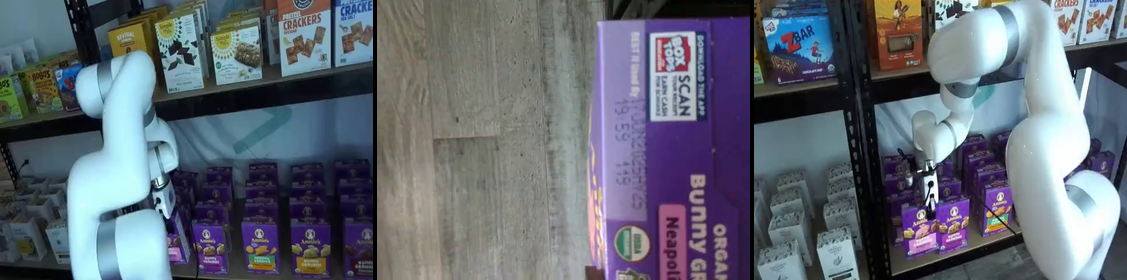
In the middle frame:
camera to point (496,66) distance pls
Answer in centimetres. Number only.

45

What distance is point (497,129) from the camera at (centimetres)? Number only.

46

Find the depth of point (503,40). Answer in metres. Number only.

0.45

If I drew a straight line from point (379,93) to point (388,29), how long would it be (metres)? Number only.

0.08

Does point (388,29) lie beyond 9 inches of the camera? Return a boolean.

True

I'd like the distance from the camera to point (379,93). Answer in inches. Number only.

18

